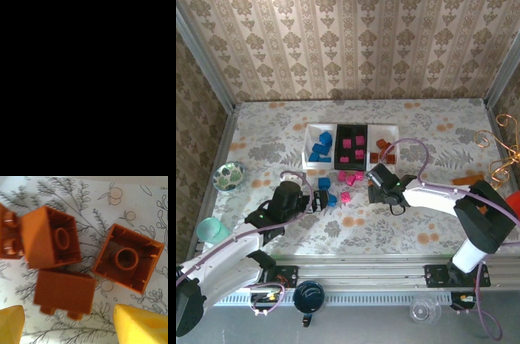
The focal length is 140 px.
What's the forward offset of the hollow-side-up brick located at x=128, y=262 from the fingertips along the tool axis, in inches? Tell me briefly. Around 0.3 in to go.
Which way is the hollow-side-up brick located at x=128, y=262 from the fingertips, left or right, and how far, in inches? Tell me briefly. Probably 1.5 in to the right.
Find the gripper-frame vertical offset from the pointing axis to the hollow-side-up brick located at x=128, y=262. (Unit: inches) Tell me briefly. Move 1.3 in up.
